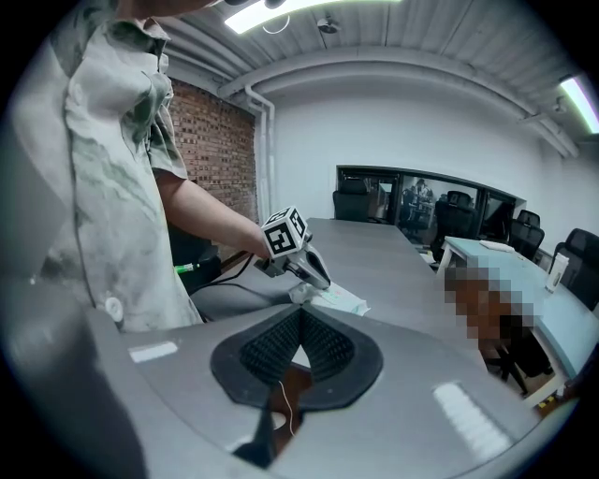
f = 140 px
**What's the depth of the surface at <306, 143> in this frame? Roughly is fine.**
6 feet

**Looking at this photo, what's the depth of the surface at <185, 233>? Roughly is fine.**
3 feet

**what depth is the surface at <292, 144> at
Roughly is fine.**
6 feet

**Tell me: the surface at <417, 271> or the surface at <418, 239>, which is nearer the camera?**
The surface at <417, 271>

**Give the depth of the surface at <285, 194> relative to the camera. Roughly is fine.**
7 feet

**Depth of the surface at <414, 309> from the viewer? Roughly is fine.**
1 foot

